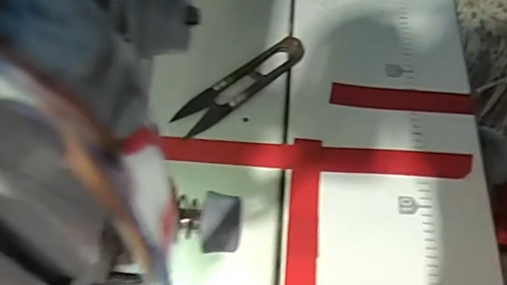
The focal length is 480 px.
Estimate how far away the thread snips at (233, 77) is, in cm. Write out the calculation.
Opposite edges: (172, 122), (294, 36)
Real size ~ 9.7 cm
Size in the image = sqrt((294 - 172)**2 + (122 - 36)**2) = 149 px
Depth = focal length * real size / size in the image = 480 * 9.7 / 149 = 31.2 cm
